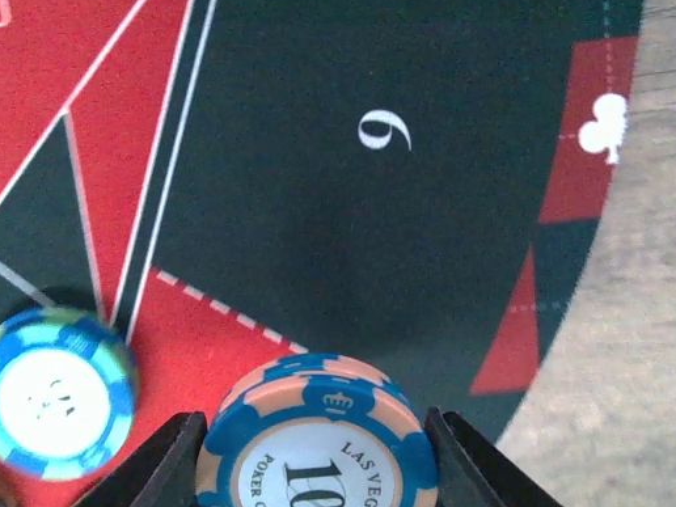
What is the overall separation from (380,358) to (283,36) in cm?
8.3

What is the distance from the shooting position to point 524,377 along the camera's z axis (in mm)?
136

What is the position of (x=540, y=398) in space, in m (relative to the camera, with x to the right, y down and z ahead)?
(0.053, 0.038, 0.138)

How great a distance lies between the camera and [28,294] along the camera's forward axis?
12.6 centimetres

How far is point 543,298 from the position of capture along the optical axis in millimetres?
134

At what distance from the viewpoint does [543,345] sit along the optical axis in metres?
0.136

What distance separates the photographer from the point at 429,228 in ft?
0.425

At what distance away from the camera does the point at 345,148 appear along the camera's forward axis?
0.412 ft

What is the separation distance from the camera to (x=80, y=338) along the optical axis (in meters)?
0.119

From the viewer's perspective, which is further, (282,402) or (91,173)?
(91,173)

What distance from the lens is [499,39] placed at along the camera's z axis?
0.124 metres

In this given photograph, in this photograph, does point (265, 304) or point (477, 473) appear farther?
point (265, 304)

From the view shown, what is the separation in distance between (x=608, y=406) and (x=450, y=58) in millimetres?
99

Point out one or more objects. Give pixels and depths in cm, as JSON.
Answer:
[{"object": "mat", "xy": [414, 206], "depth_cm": 12.9}]

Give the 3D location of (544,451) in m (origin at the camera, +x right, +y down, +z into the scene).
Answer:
(0.055, 0.053, 0.140)

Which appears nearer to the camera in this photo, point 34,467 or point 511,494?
point 511,494

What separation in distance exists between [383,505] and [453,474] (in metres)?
0.015

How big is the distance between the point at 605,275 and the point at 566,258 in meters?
0.011
